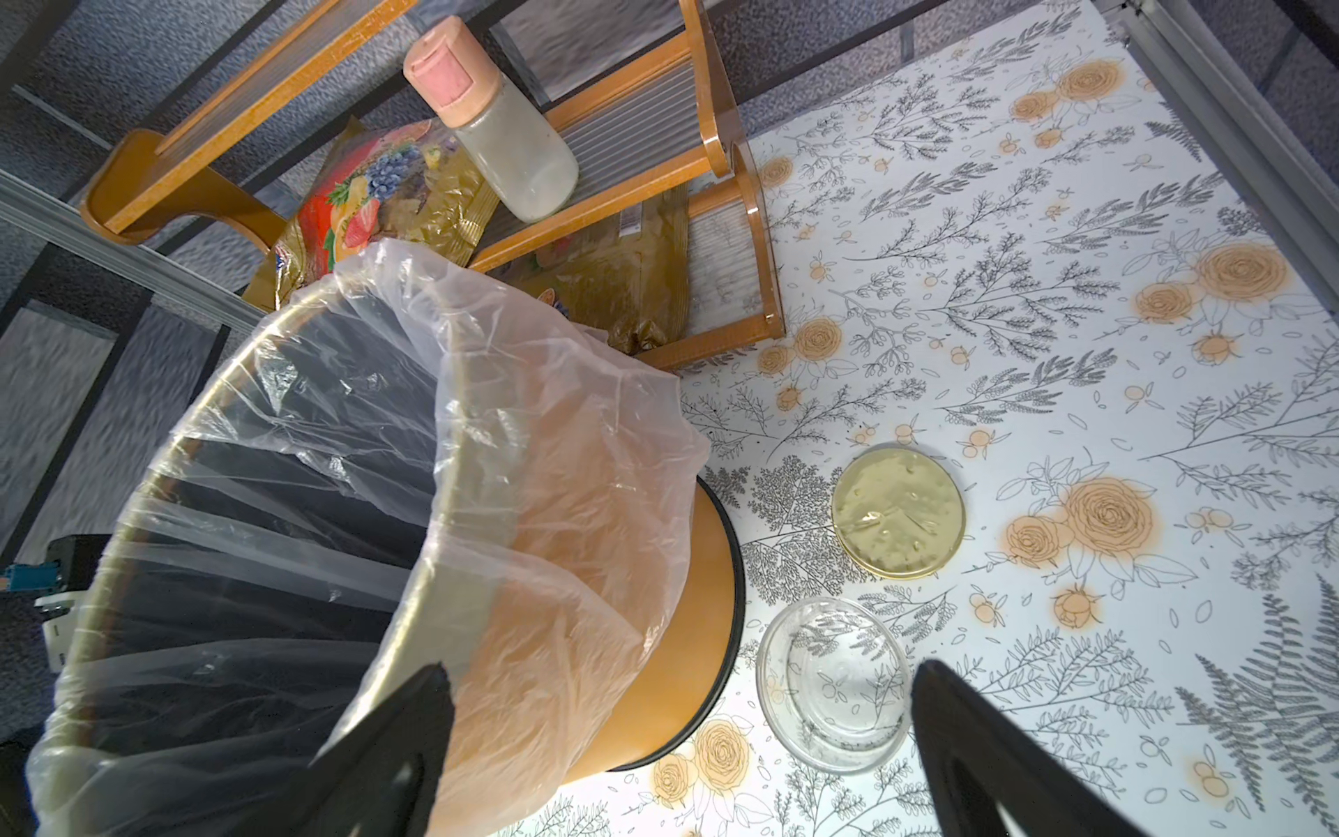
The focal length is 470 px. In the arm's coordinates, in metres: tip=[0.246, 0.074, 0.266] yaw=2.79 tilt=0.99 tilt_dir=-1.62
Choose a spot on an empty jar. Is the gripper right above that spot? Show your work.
Empty jar: at (834, 689)
Spot straight below the gripper: (844, 680)
Gap right in the picture ≈ -0.006 m
Gap up in the picture ≈ -0.006 m
Picture right, in the arm's axes = (cos(yaw), sin(yaw)) = (cos(2.79), sin(2.79)) = (-0.939, 0.344)
Picture up, in the arm's axes = (-sin(yaw), cos(yaw)) = (-0.344, -0.939)
Move = gap right × picture right + gap up × picture up = -0.006 × (-0.939, 0.344) + (-0.006) × (-0.344, -0.939) = (0.008, 0.004) m
Target = tip + move = (0.246, 0.074) + (0.008, 0.004) = (0.254, 0.078) m
Distance to move = √(0.008² + 0.004²) = 0.009 m
Lined up (within 0.02 m)? 0.009 < 0.02, so yes
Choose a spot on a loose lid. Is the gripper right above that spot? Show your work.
Loose lid: at (897, 511)
Spot straight below the gripper: (844, 680)
Gap right in the picture ≈ 0.051 m
Gap up in the picture ≈ 0.096 m
Picture right, in the arm's axes = (cos(yaw), sin(yaw)) = (cos(2.79), sin(2.79)) = (-0.939, 0.344)
Picture up, in the arm's axes = (-sin(yaw), cos(yaw)) = (-0.344, -0.939)
Move = gap right × picture right + gap up × picture up = 0.051 × (-0.939, 0.344) + 0.096 × (-0.344, -0.939) = (-0.081, -0.073) m
Target = tip + move = (0.246, 0.074) + (-0.081, -0.073) = (0.165, 0.001) m
Distance to move = √((-0.081)² + (-0.073)²) = 0.109 m
Lined up (within 0.02 m)? 0.109 ≥ 0.02, so no
